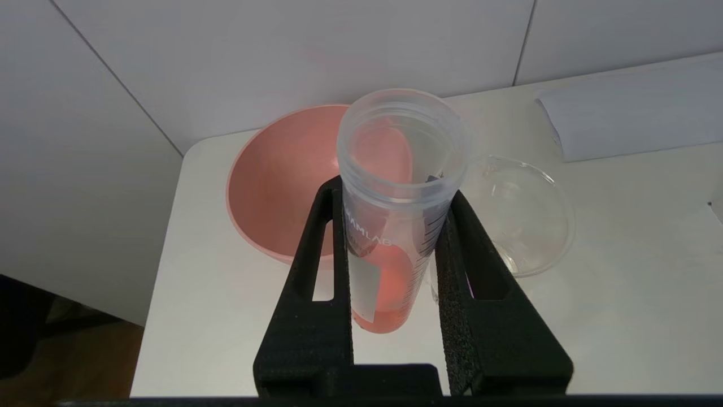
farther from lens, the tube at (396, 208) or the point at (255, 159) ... the point at (255, 159)
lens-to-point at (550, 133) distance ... 367 mm
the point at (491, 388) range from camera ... 65 mm
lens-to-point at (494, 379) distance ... 63 mm
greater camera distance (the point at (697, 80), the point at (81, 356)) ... the point at (81, 356)
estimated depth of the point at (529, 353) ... 66 mm
